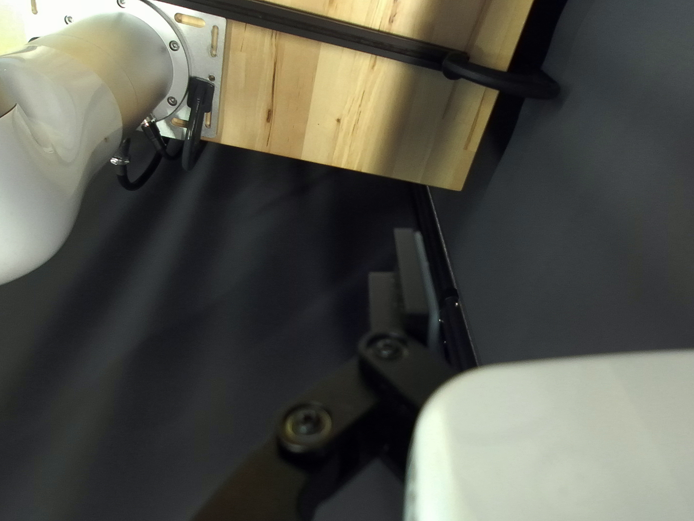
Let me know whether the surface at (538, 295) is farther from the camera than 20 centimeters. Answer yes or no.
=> yes
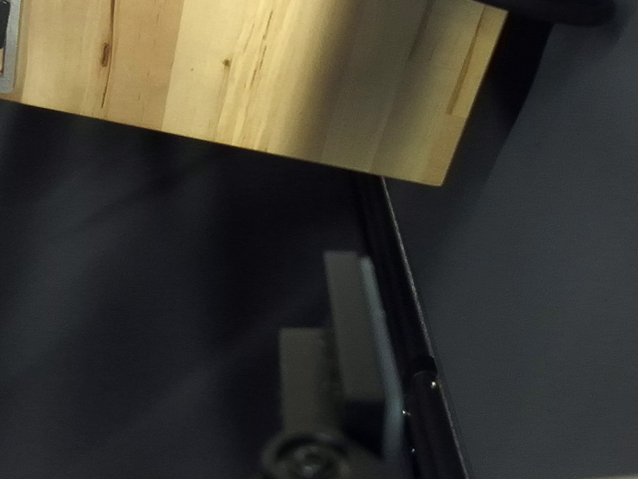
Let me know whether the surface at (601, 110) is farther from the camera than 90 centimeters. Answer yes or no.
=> no
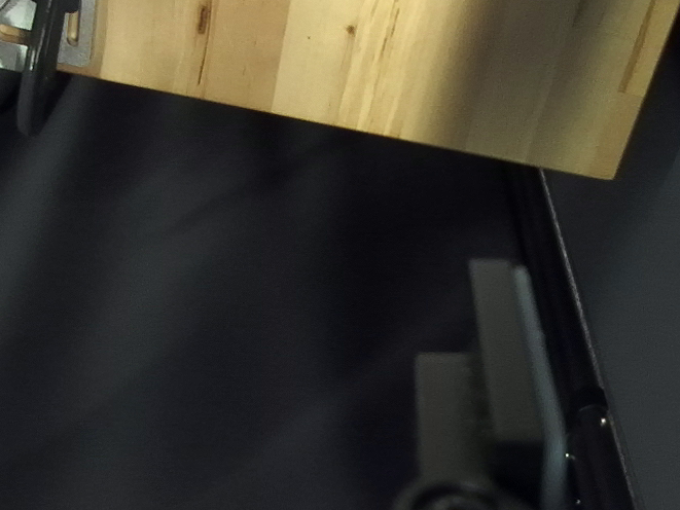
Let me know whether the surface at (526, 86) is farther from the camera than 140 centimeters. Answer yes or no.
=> no
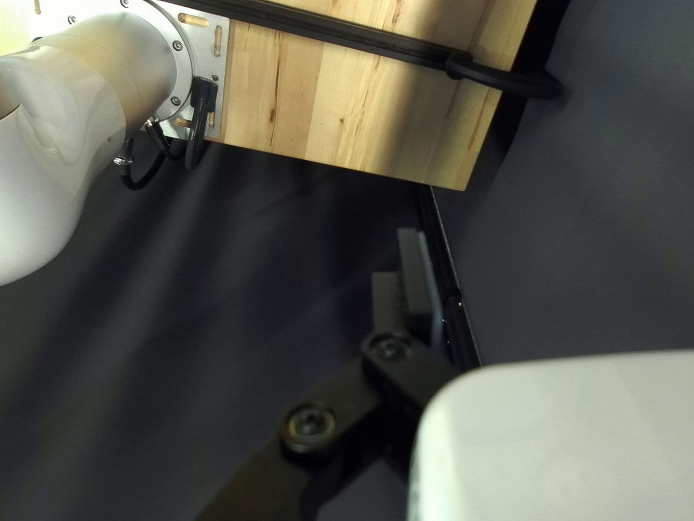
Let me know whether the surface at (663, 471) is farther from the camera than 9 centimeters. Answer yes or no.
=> no
